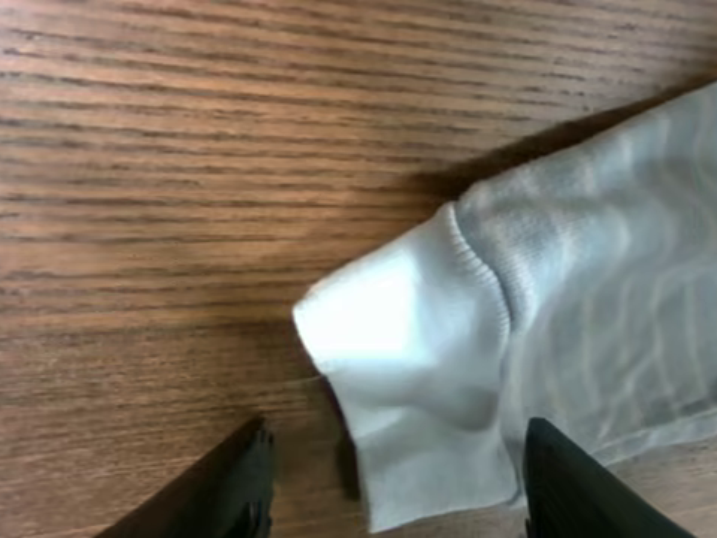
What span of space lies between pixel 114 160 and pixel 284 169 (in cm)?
2.5

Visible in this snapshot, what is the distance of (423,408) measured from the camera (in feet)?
0.331

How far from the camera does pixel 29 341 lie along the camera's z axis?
0.084m

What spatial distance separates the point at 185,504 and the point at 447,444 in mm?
60

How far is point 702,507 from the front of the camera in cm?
15.1

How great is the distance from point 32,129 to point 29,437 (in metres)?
0.054

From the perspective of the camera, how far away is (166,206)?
79 millimetres

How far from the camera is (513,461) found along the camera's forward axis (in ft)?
0.367

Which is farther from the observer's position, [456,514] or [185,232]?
[456,514]

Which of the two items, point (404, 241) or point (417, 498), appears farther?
point (417, 498)

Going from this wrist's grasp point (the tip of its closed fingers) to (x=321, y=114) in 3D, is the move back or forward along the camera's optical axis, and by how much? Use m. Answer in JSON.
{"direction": "back", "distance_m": 0.017}

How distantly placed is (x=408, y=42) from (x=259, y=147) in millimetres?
29

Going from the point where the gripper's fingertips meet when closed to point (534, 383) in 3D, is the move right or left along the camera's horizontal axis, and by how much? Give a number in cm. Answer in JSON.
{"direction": "right", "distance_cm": 3.2}

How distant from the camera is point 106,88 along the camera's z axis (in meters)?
0.071

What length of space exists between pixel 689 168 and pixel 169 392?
0.111m

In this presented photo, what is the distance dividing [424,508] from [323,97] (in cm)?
9.2

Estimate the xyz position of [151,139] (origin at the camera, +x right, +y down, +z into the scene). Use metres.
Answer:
(-0.030, -0.019, 0.075)

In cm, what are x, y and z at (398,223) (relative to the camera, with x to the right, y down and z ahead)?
(0.7, -0.8, 8.8)

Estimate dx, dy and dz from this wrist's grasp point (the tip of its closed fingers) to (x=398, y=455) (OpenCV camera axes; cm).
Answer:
(0.1, 0.7, 1.0)

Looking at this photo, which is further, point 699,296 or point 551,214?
point 699,296

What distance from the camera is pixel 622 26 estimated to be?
8.1 centimetres

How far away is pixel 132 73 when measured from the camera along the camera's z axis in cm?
7.1

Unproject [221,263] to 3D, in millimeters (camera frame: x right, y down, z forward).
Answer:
(-23, -1, 85)

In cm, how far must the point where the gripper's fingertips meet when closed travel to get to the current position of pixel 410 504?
2.5

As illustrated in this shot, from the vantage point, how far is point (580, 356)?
10.8 cm
